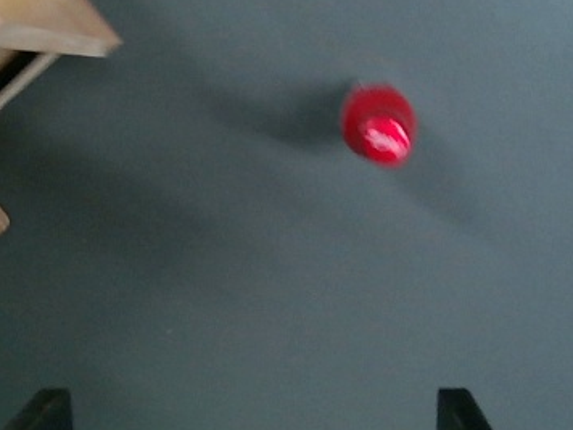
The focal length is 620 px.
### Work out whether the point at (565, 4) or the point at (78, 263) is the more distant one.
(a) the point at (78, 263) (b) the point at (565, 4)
(a) the point at (78, 263)

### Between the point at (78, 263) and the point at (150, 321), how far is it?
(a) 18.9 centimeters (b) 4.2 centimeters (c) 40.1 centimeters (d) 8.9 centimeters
(d) 8.9 centimeters

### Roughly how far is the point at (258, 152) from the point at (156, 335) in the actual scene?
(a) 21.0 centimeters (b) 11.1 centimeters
(a) 21.0 centimeters

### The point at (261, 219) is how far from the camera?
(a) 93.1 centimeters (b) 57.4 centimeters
(b) 57.4 centimeters

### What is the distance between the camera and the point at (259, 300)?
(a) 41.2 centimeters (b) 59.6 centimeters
(b) 59.6 centimeters

